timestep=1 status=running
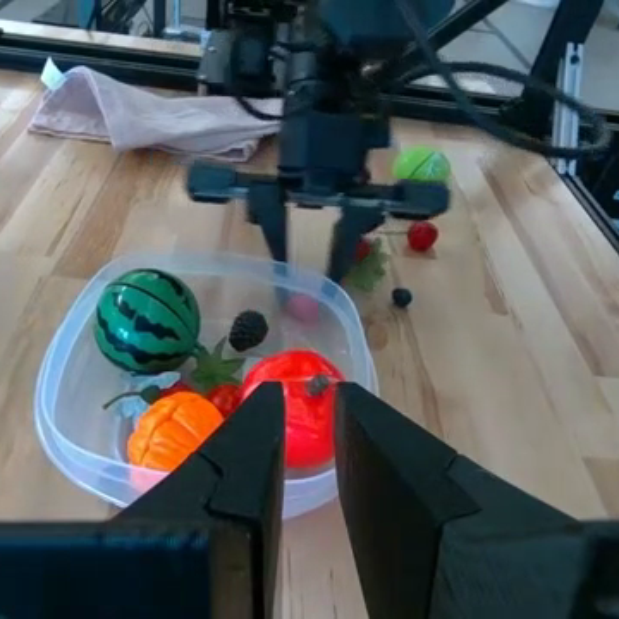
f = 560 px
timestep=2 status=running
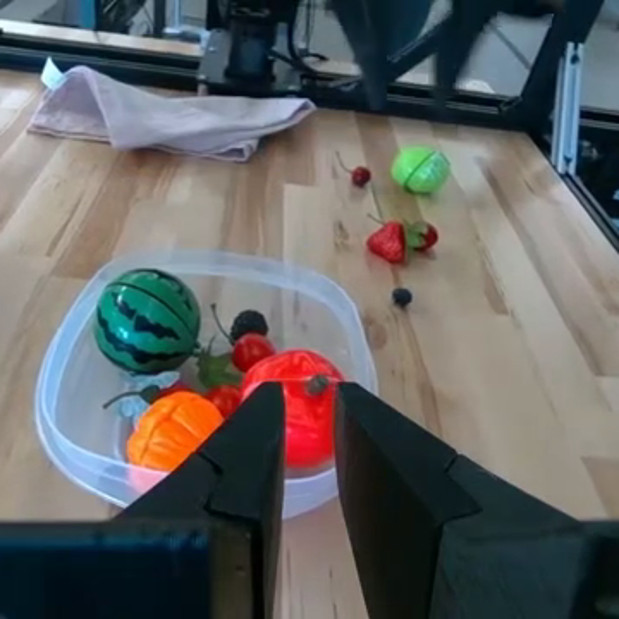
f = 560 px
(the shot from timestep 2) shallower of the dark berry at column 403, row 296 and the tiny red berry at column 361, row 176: The dark berry.
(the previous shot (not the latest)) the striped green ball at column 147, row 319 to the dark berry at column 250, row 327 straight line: 68 millimetres.
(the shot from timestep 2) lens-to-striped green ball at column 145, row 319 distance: 313 millimetres.
